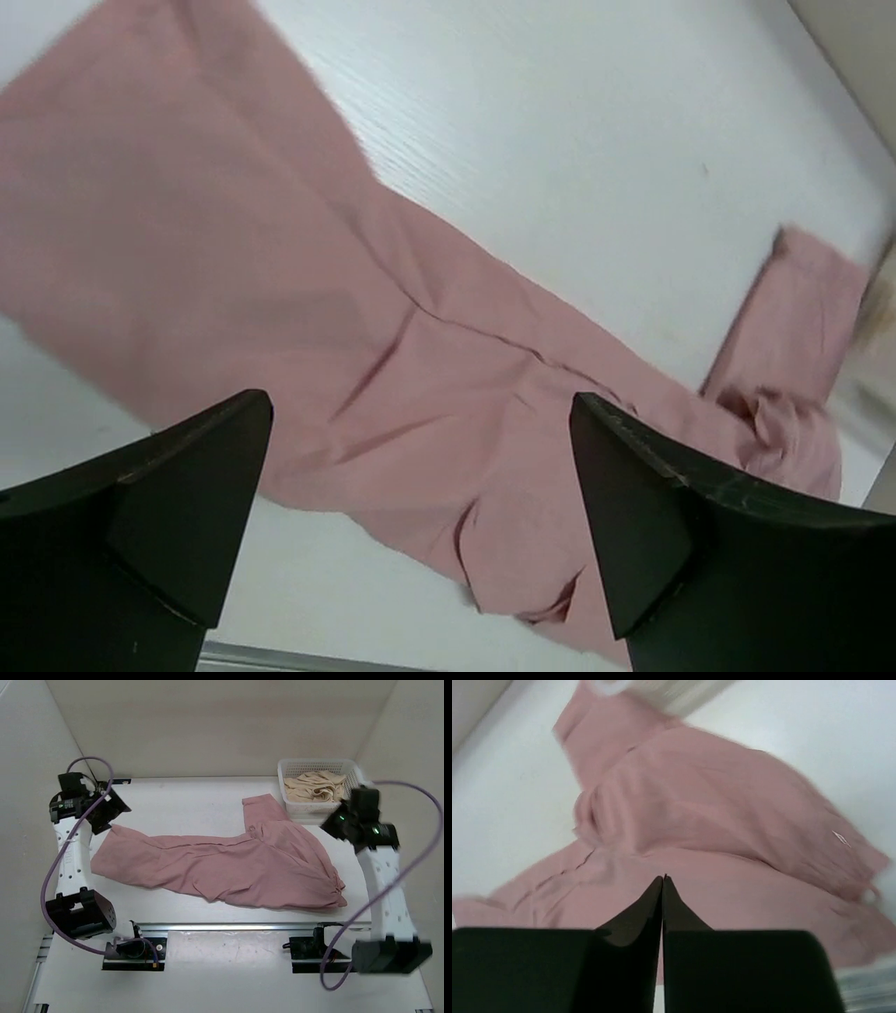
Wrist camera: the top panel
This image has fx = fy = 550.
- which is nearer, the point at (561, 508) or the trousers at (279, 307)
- the trousers at (279, 307)
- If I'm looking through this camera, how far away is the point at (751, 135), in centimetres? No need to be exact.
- 51 cm
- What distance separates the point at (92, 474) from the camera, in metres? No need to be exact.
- 0.09 m
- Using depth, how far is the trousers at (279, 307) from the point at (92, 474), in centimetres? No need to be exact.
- 29 cm
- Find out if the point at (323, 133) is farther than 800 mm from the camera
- no
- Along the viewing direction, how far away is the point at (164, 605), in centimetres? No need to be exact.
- 10 cm
